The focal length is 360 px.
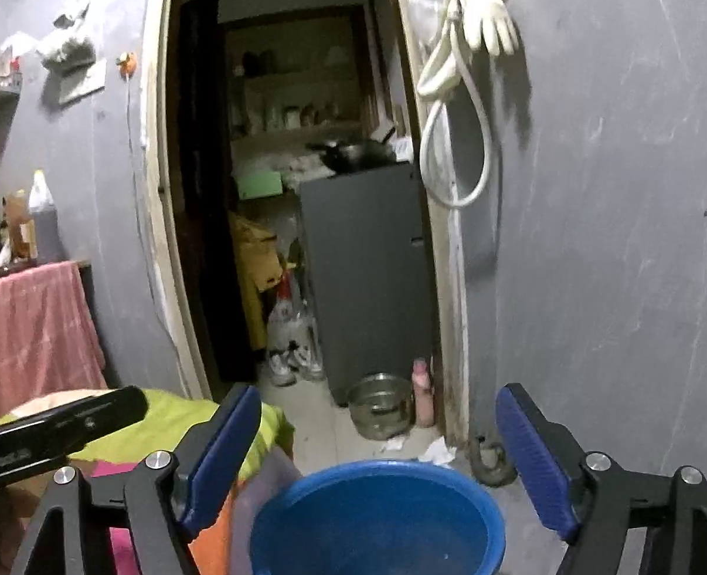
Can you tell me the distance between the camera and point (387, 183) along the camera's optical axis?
1199 mm

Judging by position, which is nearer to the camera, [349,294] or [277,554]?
[277,554]

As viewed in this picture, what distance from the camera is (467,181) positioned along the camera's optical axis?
32.44 inches

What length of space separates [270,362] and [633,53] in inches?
67.71

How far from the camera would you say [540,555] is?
536 mm

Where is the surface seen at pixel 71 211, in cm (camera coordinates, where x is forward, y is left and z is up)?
(73.7, 76.7, 20.4)

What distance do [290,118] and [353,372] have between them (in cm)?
151.6

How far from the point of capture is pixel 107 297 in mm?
795

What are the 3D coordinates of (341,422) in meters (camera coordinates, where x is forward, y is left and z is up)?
(1.239, 0.047, -0.484)

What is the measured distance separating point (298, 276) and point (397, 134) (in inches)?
34.66

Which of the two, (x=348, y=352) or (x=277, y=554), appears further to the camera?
(x=348, y=352)

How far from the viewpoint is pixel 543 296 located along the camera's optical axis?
2.190 ft

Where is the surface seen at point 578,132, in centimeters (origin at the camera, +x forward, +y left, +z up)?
(46.4, -36.3, 25.5)

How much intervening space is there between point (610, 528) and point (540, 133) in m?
0.693

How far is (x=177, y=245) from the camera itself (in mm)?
862

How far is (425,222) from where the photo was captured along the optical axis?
96.0 cm

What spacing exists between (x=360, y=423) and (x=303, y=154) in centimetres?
153.8

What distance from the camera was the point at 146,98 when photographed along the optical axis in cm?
72.2

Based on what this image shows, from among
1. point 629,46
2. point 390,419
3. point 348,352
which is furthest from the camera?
point 348,352

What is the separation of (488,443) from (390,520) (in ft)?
1.992

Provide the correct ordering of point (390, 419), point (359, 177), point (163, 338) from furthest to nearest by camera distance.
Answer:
point (359, 177) > point (390, 419) > point (163, 338)

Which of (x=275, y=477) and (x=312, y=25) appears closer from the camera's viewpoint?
(x=275, y=477)

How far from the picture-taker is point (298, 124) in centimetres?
196.4
